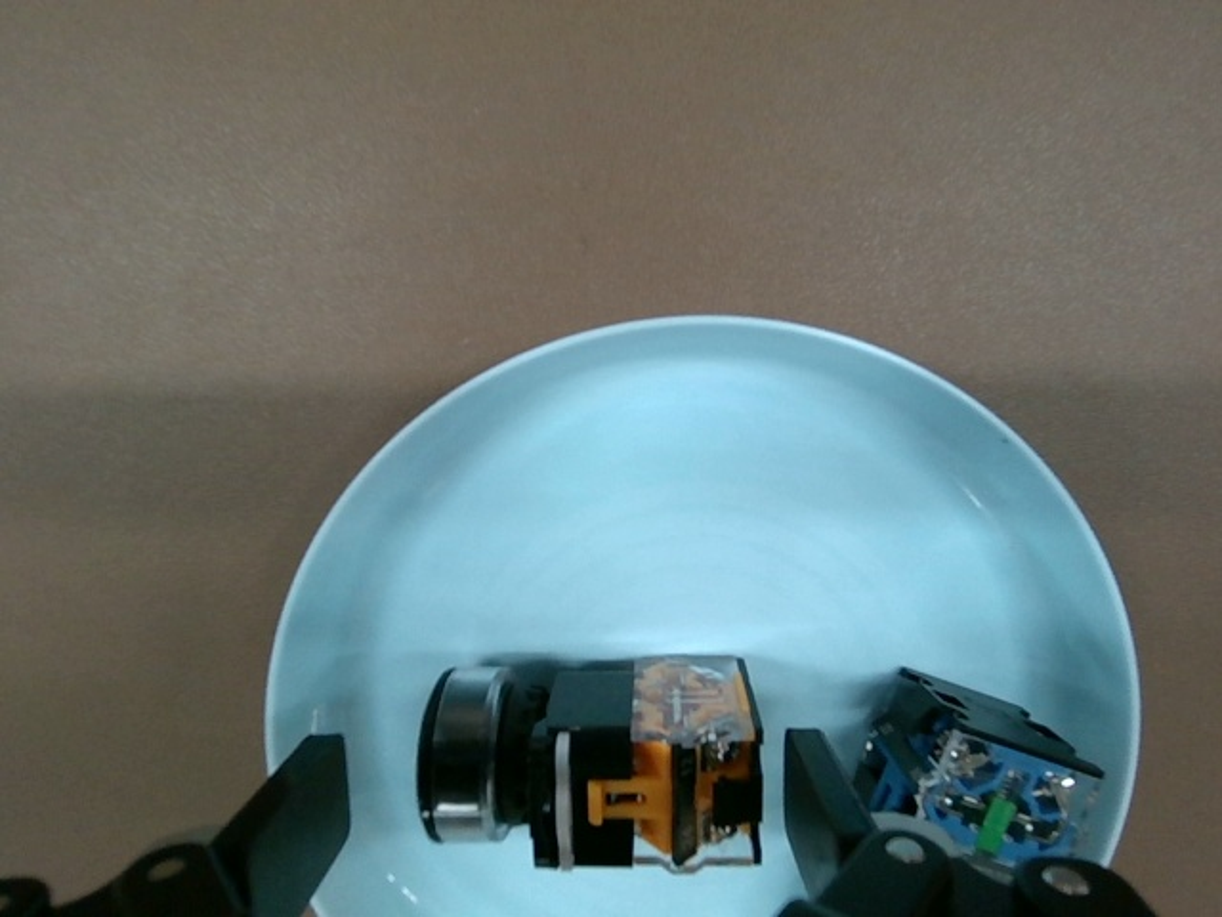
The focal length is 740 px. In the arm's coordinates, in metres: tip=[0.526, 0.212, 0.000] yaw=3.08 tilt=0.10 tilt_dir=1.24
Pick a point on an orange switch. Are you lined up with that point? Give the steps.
Orange switch: pixel (611, 767)
Where the gripper would land: (570, 747)
Error right in the picture ~ 0.010 m
Error up in the picture ~ 0.011 m (as if seen from straight overhead; perspective puts the point's pixel below the landing spot)
Picture right, in the arm's axes = (cos(yaw), sin(yaw)) = (cos(3.08), sin(3.08)) = (-0.998, 0.062)
Picture up, in the arm's axes = (-sin(yaw), cos(yaw)) = (-0.062, -0.998)
Move = error right * picture right + error up * picture up = 0.010 * (-0.998, 0.062) + 0.011 * (-0.062, -0.998) = (-0.011, -0.010) m
New position = tip + move = (0.526, 0.212) + (-0.011, -0.010) = (0.515, 0.202) m
Distance to move = sqrt((-0.011)**2 + (-0.010)**2) = 0.015 m
Lined up (within 0.02 m)? 0.015 < 0.02, so yes
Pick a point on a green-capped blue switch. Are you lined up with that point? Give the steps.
Green-capped blue switch: pixel (976, 801)
Where the gripper would land: (570, 747)
Error right in the picture ~ 0.082 m
Error up in the picture ~ -0.003 m
Picture right, in the arm's axes = (cos(yaw), sin(yaw)) = (cos(3.08), sin(3.08)) = (-0.998, 0.062)
Picture up, in the arm's axes = (-sin(yaw), cos(yaw)) = (-0.062, -0.998)
Move = error right * picture right + error up * picture up = 0.082 * (-0.998, 0.062) + (-0.003) * (-0.062, -0.998) = (-0.082, 0.008) m
New position = tip + move = (0.526, 0.212) + (-0.082, 0.008) = (0.444, 0.220) m
Distance to move = sqrt((-0.082)**2 + 0.008**2) = 0.082 m
Lined up (within 0.02 m)? 0.082 >= 0.02, so no
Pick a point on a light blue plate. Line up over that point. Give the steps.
Light blue plate: pixel (707, 480)
Where the gripper would land: (570, 747)
Error right in the picture ~ 0.031 m
Error up in the picture ~ 0.058 m
Picture right, in the arm's axes = (cos(yaw), sin(yaw)) = (cos(3.08), sin(3.08)) = (-0.998, 0.062)
Picture up, in the arm's axes = (-sin(yaw), cos(yaw)) = (-0.062, -0.998)
Move = error right * picture right + error up * picture up = 0.031 * (-0.998, 0.062) + 0.058 * (-0.062, -0.998) = (-0.035, -0.056) m
New position = tip + move = (0.526, 0.212) + (-0.035, -0.056) = (0.491, 0.156) m
Distance to move = sqrt((-0.035)**2 + (-0.056)**2) = 0.066 m
Already lined up (within 0.02 m)? 0.066 >= 0.02, so no
